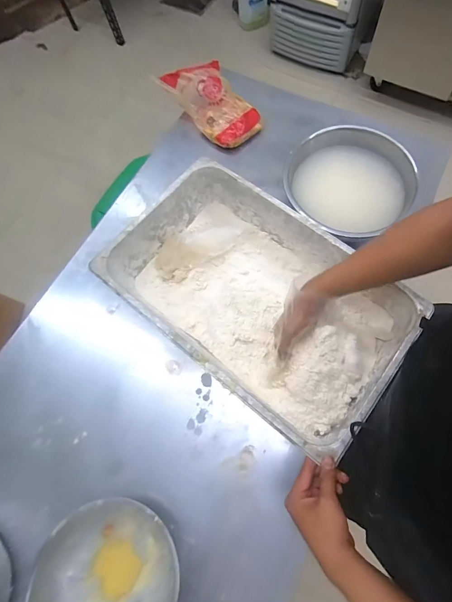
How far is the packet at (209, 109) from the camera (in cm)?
86.5
